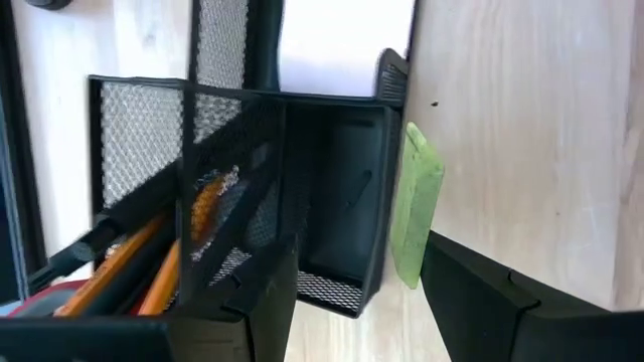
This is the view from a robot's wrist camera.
Before grasping, in my camera's picture, do I need to go up or down to point straight at the organizer near (141, 131)?
=> up
Determine if the end effector, advanced 1 centimeter along its pointing direction, would still be short of the organizer near (141, 131).
=> yes
Is the organizer near (141, 131) to the gripper's left or to its right?
=> left
